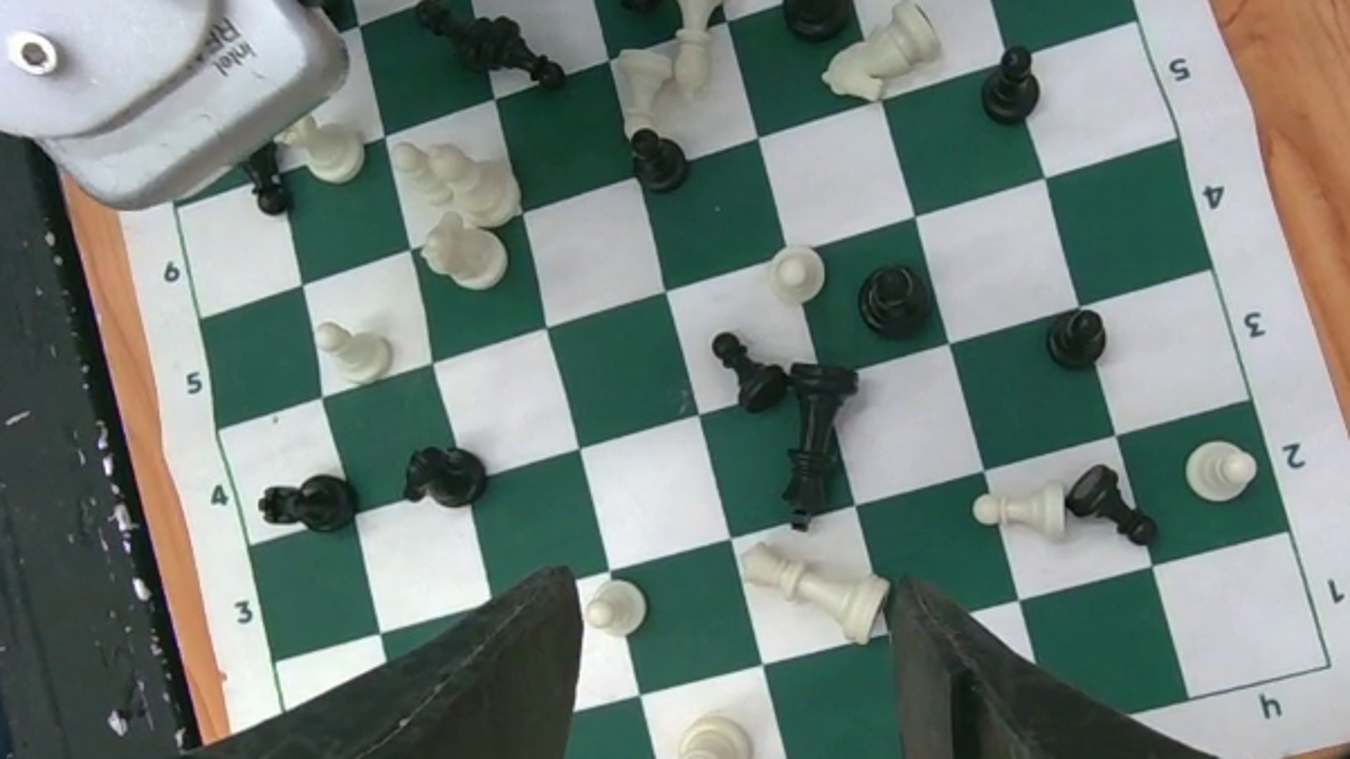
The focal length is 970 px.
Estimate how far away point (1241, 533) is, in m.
0.26
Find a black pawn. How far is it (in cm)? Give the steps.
Location: (1092, 501)
Edges: (1073, 483), (1151, 519)
Size in pixels = sqrt((1151 - 1073)**2 + (519 - 483)**2) = 86 px
Real size ~ 2.2 cm
Depth = focal length * real size / size in pixels = 970 * 2.2 / 86 = 24.8 cm
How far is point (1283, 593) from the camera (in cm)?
25.8
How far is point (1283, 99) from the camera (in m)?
0.26
